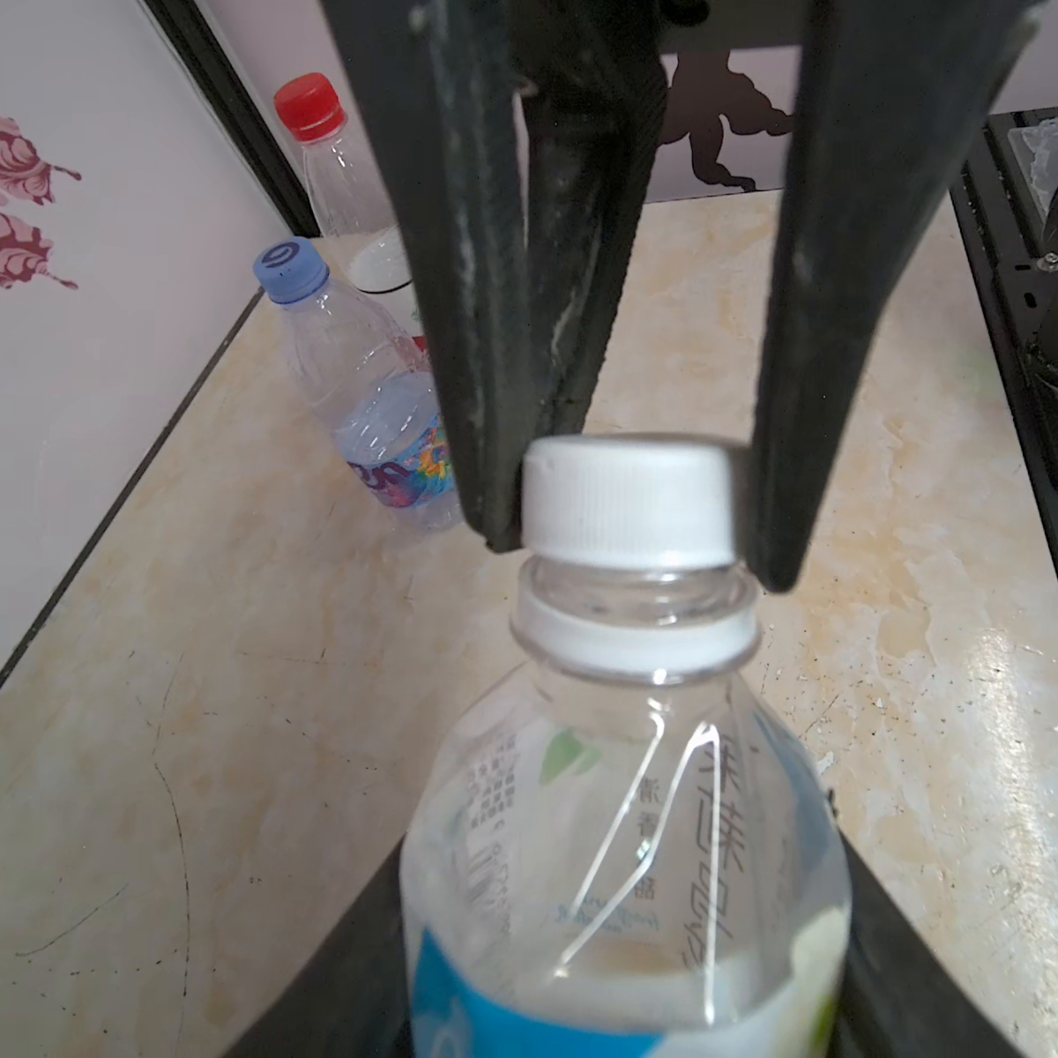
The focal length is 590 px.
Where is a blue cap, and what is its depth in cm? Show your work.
Pixel: (290, 265)
Edges: (261, 287), (321, 257)
Apparent span = sqrt((321 - 261)^2 + (287 - 257)^2) = 67 px
Real span: about 3.2 cm
Depth = focal length * real span / apparent span = 590 * 3.2 / 67 = 28.2 cm
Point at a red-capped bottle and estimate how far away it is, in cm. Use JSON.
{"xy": [332, 176], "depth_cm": 33.9}
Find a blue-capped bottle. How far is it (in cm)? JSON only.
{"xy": [365, 383], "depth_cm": 33.1}
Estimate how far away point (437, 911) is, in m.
0.068
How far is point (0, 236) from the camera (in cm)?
47.2
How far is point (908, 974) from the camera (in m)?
0.062
